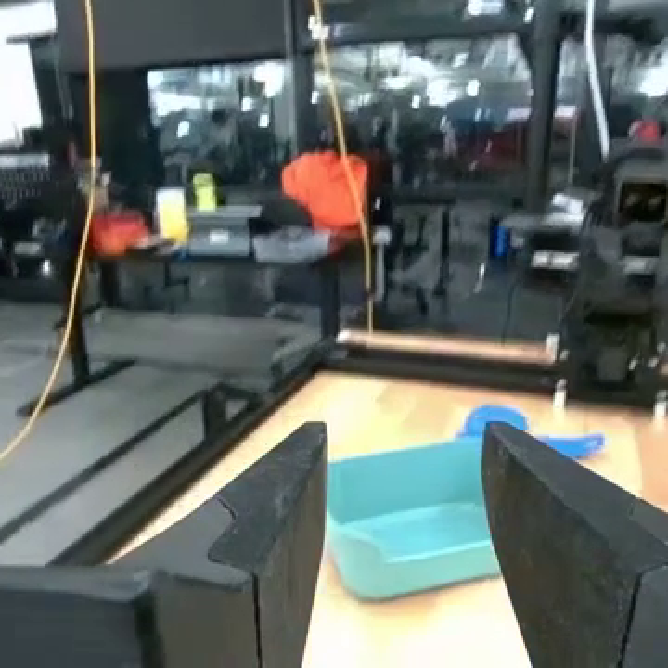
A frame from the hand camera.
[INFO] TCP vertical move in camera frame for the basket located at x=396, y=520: Down
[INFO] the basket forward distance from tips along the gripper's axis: 31 centimeters
